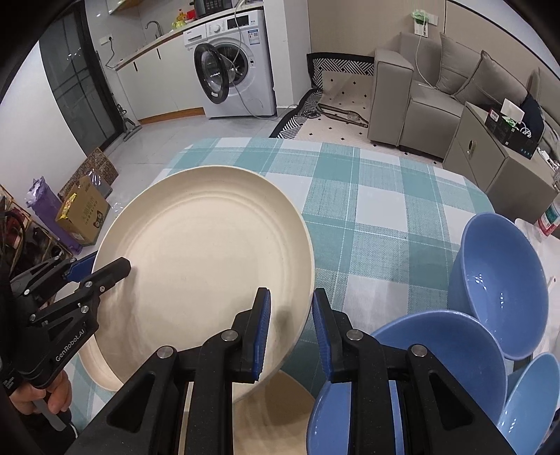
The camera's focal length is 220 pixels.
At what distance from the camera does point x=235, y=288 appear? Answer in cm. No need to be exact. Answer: The image puts point x=235, y=288 at a depth of 16 cm.
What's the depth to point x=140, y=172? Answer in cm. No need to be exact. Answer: The camera is separated from point x=140, y=172 by 123 cm.
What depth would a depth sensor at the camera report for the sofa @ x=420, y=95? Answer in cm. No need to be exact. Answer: In this image, the depth of the sofa @ x=420, y=95 is roughly 80 cm.
